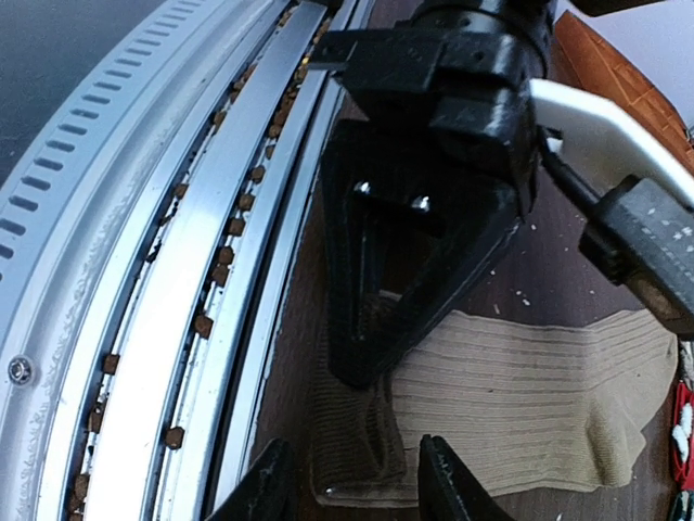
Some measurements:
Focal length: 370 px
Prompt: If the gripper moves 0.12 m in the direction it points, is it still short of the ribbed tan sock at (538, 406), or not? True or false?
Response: False.

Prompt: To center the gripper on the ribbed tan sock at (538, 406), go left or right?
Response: right

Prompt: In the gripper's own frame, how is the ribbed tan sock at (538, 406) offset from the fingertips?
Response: 0.089 m to the right / 0.040 m down / 0.049 m forward.

